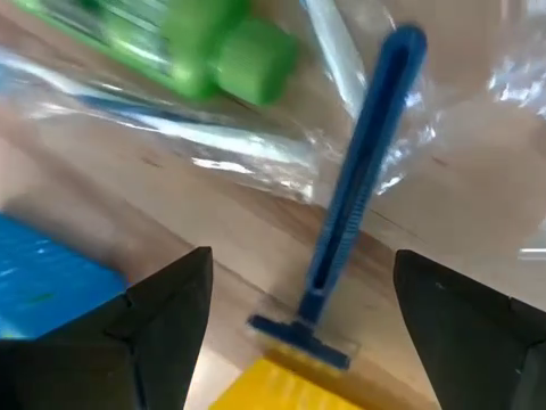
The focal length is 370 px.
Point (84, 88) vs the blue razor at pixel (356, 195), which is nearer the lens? the blue razor at pixel (356, 195)
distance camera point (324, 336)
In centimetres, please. approximately 15 centimetres
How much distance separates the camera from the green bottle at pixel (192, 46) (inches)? approximately 4 inches
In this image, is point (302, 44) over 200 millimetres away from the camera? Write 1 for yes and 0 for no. 0
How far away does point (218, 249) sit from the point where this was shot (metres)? approximately 0.15 metres
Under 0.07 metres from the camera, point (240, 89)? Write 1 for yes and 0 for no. 0
